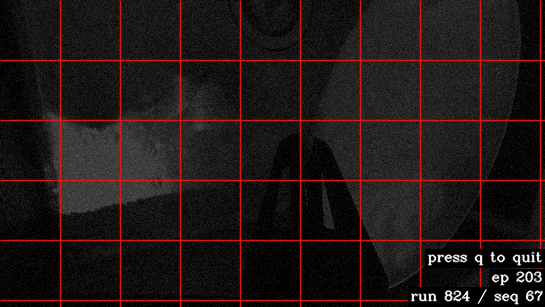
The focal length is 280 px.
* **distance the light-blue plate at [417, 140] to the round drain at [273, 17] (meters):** 0.230
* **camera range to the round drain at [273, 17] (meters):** 0.322
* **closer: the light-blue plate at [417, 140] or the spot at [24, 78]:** light-blue plate at [417, 140]
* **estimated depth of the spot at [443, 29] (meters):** 0.156
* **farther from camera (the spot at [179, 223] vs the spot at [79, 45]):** spot at [179, 223]
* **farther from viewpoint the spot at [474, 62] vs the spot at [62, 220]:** spot at [62, 220]
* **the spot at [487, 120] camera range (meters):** 0.203
